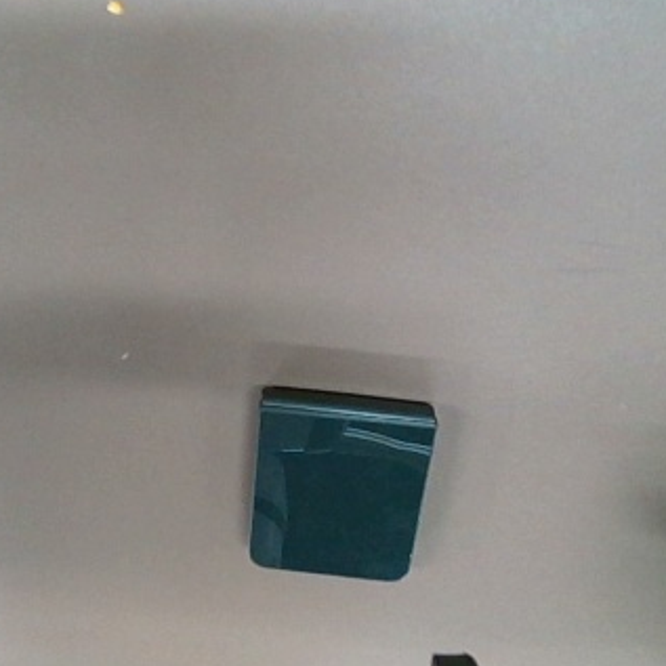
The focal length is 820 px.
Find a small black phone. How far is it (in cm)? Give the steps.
Location: (343, 486)
Edges: (256, 475), (423, 494)
Span in the image = √((423 − 256)² + (494 − 475)²) = 168 px
Real span ≈ 7.0 cm
Depth = focal length × real span / span in the image = 820 × 7.0 / 168 = 34.2 cm
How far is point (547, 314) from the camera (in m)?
0.312
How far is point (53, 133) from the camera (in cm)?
30.2
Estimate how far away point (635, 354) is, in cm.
31.5
